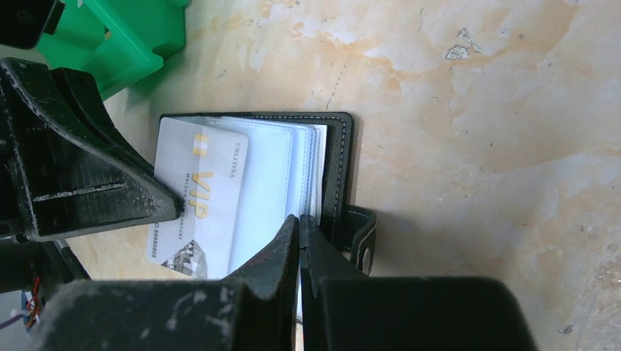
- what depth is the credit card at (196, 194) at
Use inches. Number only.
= 6.7
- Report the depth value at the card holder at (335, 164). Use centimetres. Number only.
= 14.3
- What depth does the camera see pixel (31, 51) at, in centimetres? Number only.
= 20.7
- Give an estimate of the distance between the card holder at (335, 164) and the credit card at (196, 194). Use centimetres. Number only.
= 8.0
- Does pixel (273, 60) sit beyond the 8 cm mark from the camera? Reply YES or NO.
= YES
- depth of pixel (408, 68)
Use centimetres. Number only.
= 13.0
